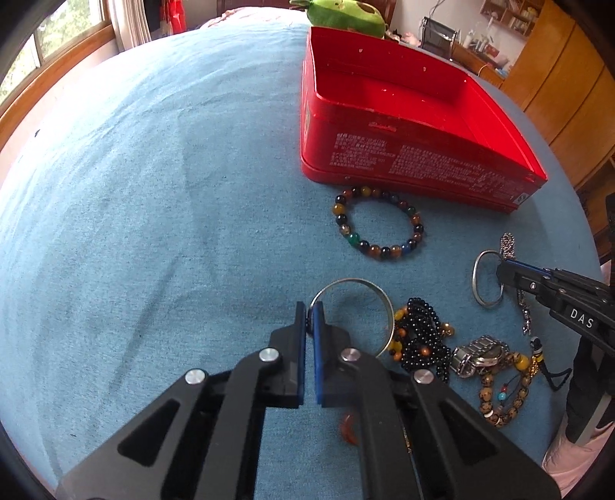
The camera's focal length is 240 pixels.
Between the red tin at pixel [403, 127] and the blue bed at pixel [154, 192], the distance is 18cm.
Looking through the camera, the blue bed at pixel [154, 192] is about 15cm away.
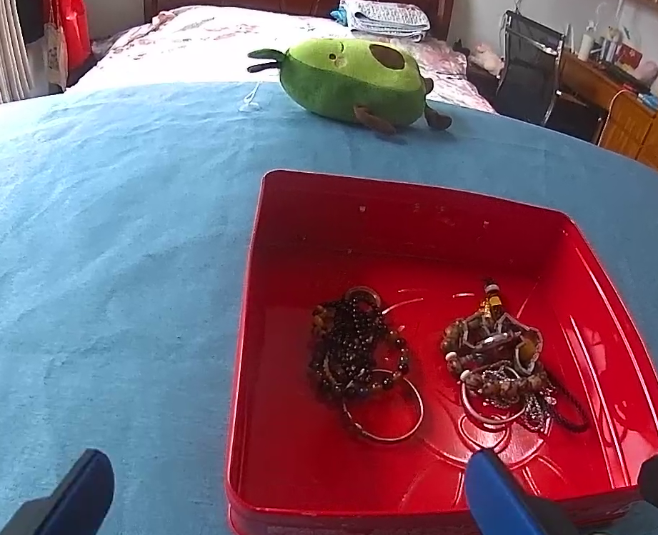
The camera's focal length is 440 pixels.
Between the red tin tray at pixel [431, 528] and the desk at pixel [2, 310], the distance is 31cm.
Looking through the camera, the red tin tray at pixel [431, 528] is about 16cm away.
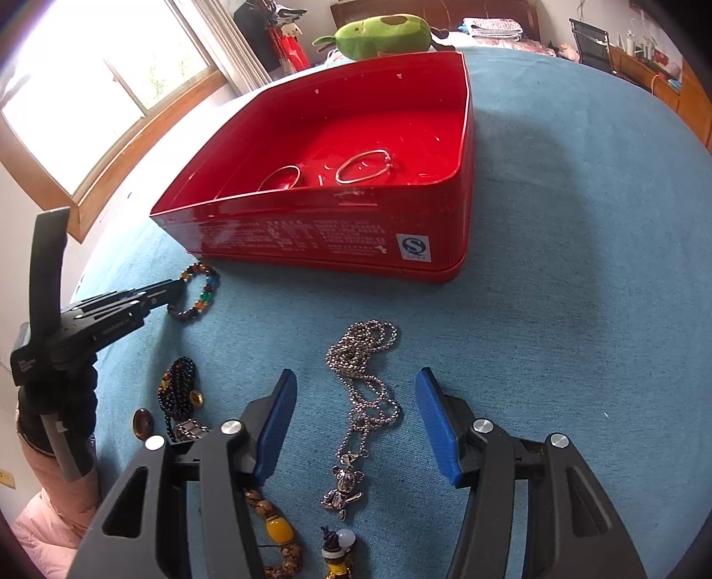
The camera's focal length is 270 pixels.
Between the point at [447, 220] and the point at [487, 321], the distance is 6cm.
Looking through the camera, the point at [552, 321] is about 12cm away.
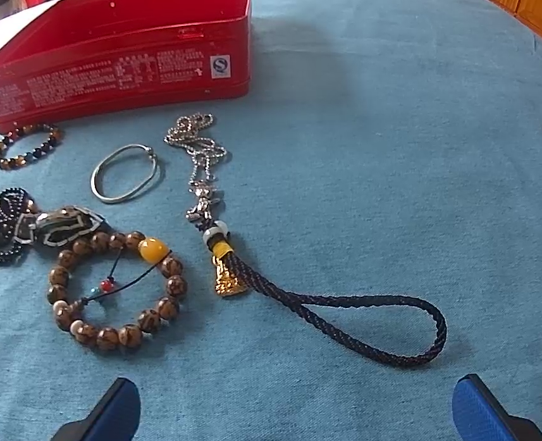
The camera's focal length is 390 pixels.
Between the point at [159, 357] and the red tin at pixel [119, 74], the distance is 22cm.
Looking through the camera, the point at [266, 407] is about 15cm away.
